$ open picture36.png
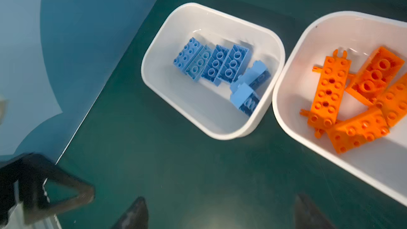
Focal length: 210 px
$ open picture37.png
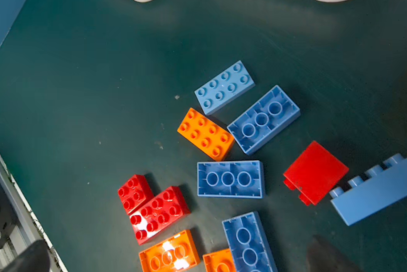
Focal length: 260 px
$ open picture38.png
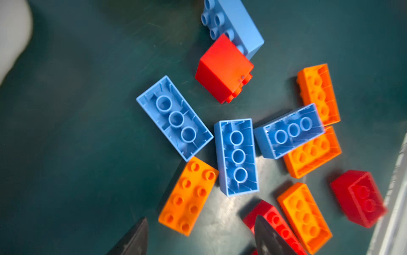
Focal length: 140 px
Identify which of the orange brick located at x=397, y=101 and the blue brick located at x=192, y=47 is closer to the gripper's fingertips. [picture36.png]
orange brick

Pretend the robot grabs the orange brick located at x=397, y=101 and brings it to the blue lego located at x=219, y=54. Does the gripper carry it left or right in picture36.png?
left

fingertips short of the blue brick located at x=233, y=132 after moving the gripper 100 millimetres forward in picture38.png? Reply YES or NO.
NO

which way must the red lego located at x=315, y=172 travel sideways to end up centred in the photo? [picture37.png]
left

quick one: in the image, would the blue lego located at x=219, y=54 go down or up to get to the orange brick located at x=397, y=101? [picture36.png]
down

